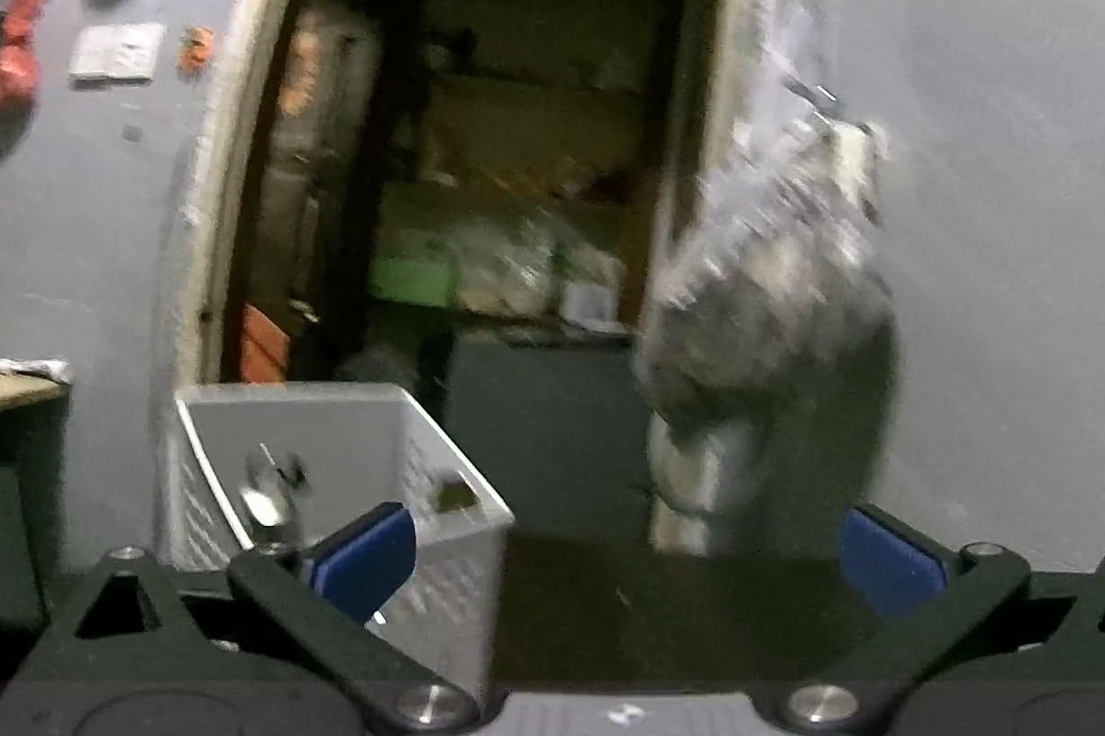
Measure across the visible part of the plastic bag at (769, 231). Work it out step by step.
True size ≈ 19.0 cm
Edges: (704, 200), (884, 286)
Size in the image = √((884 - 704)² + (286 - 200)²) = 199 px
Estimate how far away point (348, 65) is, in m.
1.495
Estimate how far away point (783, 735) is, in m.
0.051
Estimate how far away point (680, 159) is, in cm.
194.4
